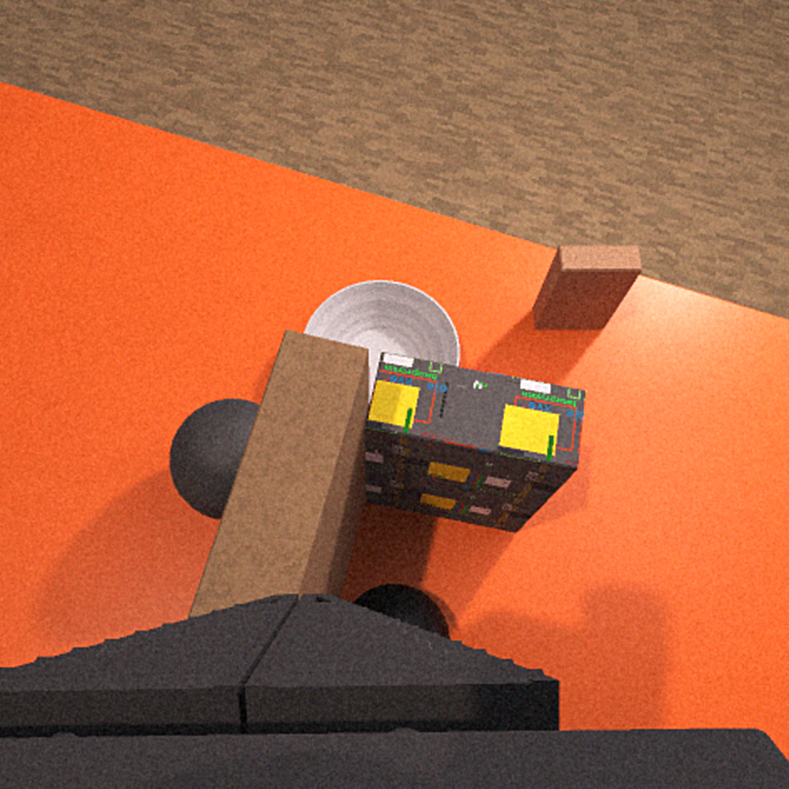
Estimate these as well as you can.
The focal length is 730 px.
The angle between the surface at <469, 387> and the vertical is 90 deg.
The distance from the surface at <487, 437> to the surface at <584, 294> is 16.6 centimetres.
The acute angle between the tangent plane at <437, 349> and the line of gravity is 45 deg.
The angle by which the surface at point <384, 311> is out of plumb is 45 deg.
